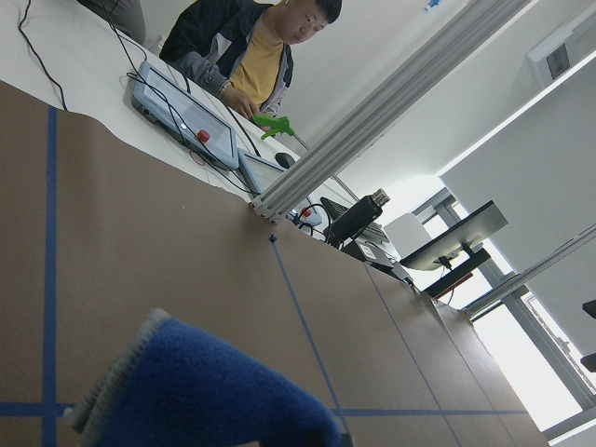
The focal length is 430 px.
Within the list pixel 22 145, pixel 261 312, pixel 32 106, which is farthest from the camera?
pixel 261 312

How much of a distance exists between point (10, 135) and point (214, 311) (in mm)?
303

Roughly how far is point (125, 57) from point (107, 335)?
0.912 metres

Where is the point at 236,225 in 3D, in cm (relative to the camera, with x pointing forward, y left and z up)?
(73.2, 10.5, 0.0)

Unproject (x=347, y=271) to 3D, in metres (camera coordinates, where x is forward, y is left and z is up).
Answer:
(1.010, -0.115, -0.106)

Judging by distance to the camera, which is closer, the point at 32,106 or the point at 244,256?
the point at 32,106

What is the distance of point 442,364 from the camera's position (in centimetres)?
110.9

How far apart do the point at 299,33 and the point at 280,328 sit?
1.400m

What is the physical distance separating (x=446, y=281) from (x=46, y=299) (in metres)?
1.336

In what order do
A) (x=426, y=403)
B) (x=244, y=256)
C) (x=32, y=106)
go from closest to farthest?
(x=32, y=106) → (x=244, y=256) → (x=426, y=403)

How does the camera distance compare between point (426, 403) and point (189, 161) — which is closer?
point (426, 403)

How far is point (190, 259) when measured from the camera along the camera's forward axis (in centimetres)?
57.4

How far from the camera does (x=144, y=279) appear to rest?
0.487m

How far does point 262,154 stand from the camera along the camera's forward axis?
4.647 ft

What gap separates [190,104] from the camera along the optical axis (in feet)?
3.720

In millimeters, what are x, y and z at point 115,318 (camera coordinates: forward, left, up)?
(423, 178, -90)

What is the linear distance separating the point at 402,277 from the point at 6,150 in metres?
1.306

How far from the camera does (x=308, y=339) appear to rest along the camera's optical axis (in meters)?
0.676

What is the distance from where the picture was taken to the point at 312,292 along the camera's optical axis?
79.4 centimetres

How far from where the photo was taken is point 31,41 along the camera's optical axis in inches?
32.23

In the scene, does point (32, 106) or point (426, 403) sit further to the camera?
point (426, 403)

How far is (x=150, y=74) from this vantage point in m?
1.071

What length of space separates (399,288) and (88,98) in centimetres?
91.2
